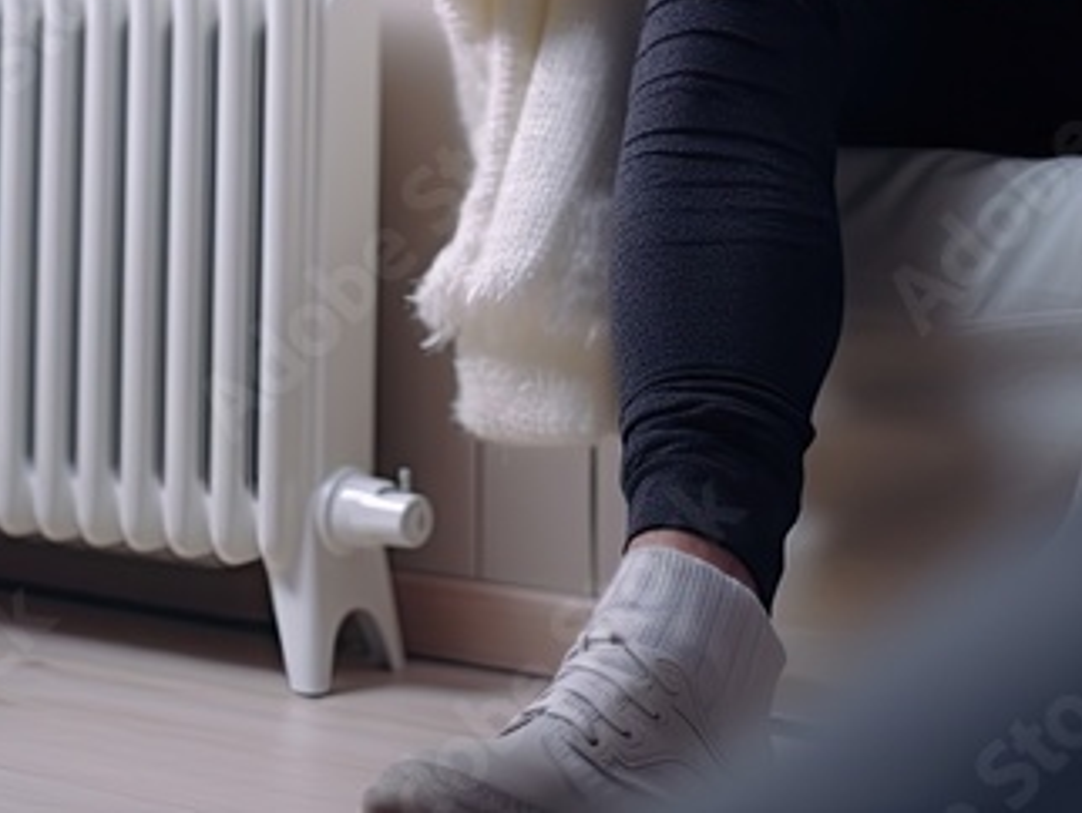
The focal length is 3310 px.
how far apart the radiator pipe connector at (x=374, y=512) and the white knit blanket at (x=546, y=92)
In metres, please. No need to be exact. 0.6 m.
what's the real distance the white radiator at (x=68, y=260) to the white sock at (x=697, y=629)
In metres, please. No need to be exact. 1.1 m.
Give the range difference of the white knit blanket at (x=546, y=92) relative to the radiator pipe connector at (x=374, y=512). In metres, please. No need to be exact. -0.5 m.
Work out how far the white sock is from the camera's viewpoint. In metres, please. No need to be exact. 1.7 m.
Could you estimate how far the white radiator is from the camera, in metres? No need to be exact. 2.7 m.
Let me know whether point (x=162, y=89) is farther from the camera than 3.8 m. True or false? False.
